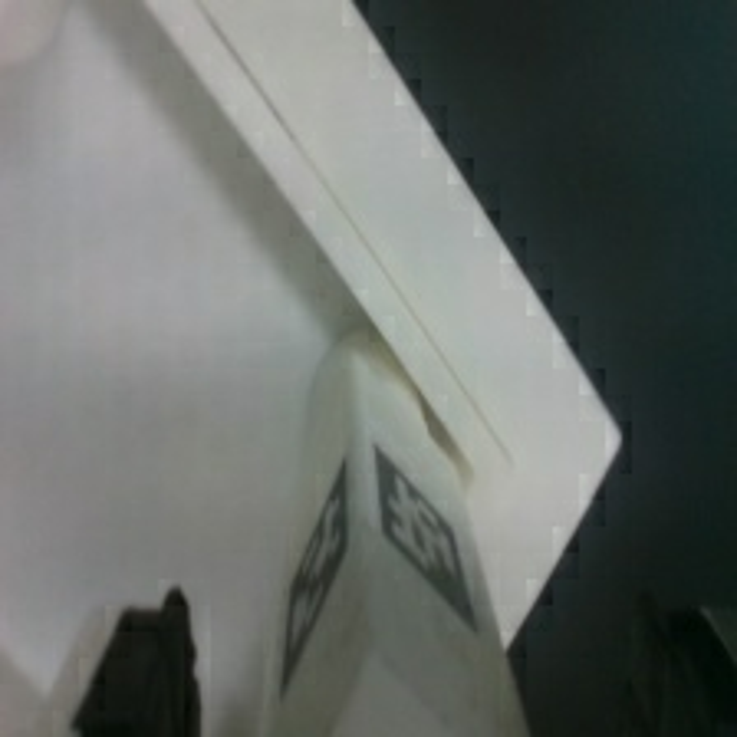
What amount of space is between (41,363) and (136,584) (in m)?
0.045

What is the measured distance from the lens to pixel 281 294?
14.6 centimetres

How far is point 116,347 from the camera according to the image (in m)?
0.145

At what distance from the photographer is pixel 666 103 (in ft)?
0.479

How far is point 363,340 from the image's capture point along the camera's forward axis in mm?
139

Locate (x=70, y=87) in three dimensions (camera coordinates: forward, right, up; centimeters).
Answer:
(13.3, -7.7, 4.0)

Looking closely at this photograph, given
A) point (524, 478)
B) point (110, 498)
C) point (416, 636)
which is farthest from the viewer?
point (110, 498)

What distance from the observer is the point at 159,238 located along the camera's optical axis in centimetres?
14.1

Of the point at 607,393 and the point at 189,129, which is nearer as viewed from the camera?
the point at 189,129

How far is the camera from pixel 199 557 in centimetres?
15.8

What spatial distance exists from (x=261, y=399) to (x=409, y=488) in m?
0.063

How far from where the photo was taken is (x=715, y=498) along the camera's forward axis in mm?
169

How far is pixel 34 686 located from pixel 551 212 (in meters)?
0.177

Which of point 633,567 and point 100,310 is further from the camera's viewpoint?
point 633,567

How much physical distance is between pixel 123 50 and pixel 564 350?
11.8 cm

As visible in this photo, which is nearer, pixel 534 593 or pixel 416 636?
pixel 416 636

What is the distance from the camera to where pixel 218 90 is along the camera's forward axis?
11.1 cm

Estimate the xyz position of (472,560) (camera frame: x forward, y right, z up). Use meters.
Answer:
(0.106, 0.020, -0.023)

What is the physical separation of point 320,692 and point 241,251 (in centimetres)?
8.7

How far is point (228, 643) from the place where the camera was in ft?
0.536

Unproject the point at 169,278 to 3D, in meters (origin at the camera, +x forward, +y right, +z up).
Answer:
(0.143, -0.056, 0.013)

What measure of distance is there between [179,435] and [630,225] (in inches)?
5.31

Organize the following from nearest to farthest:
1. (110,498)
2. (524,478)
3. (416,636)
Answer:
(416,636) < (524,478) < (110,498)
